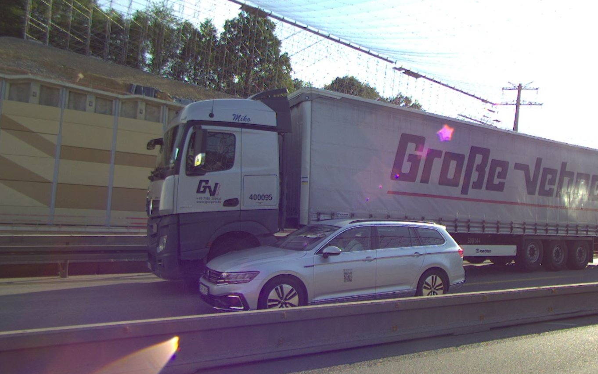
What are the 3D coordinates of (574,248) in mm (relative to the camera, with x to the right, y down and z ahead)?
(9207, 1962, 13678)

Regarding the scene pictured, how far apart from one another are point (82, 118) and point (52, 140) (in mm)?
3689

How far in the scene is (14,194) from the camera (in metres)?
43.8

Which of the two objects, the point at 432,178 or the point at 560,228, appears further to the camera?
the point at 560,228

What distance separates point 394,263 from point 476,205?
18.5 ft

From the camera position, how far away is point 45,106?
4652 centimetres

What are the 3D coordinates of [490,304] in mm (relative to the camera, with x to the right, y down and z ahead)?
(2750, 1620, 5903)

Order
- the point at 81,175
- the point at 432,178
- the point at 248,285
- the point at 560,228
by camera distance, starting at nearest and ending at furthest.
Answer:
the point at 248,285 < the point at 432,178 < the point at 560,228 < the point at 81,175

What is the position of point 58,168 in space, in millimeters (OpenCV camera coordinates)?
(-24098, -1629, 45930)

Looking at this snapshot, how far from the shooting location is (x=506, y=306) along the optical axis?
600 centimetres

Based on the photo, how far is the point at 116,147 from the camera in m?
48.9

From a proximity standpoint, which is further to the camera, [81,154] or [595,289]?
[81,154]

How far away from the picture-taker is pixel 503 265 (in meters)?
13.2

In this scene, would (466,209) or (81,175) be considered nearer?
(466,209)

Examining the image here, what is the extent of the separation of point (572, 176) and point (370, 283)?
10680 mm

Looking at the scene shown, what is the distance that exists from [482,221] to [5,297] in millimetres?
10773

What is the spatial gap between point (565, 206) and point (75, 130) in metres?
46.9

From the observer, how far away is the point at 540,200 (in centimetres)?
1271

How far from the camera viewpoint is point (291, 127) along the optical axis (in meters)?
9.51

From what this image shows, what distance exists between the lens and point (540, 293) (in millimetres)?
6324

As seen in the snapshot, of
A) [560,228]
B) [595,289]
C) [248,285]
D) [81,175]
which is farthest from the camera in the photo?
[81,175]

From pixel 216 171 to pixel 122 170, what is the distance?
43965 millimetres

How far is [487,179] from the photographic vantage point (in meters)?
11.7
